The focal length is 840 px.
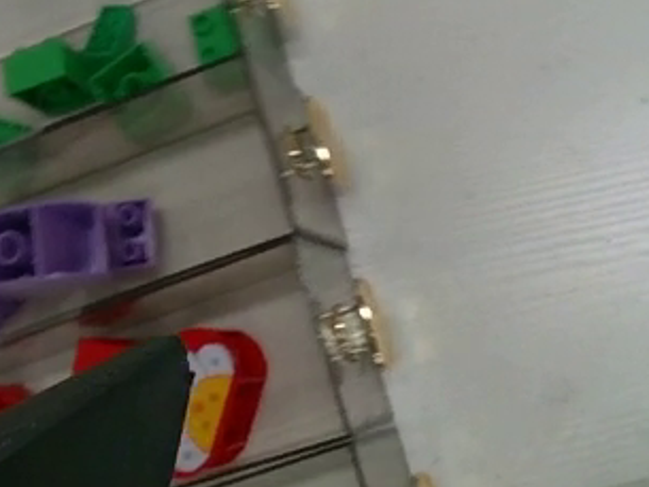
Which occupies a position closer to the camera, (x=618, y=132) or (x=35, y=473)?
(x=35, y=473)

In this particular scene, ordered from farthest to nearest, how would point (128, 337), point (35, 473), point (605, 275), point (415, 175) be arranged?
point (128, 337) > point (415, 175) > point (605, 275) > point (35, 473)

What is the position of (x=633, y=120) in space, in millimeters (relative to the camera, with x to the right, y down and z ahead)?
(135, -54, 354)

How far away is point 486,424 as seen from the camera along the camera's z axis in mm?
359

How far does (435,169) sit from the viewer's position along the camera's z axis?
38.0 centimetres

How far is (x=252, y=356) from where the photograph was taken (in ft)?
1.254

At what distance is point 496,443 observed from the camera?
1.168 ft

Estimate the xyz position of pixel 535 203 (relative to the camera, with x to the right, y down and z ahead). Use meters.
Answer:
(0.093, -0.018, 0.364)

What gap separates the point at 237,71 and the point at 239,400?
5.58 inches

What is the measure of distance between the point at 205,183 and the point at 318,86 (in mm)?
71

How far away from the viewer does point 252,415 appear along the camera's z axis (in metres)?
0.388

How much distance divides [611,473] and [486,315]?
85mm

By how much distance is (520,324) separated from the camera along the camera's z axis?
1.179 feet

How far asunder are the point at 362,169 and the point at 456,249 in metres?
0.058

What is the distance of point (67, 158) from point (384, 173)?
0.146 m

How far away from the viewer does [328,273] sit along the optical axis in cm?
36.0

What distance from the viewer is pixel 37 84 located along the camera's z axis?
1.358 ft

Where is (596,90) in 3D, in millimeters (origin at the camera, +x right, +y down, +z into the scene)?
(121, -68, 361)

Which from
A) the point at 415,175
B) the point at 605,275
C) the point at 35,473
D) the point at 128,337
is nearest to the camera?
the point at 35,473

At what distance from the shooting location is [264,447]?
1.276 feet

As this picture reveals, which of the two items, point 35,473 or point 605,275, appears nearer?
point 35,473

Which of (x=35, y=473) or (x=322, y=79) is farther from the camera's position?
(x=322, y=79)

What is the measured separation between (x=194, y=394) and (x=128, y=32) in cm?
18.1
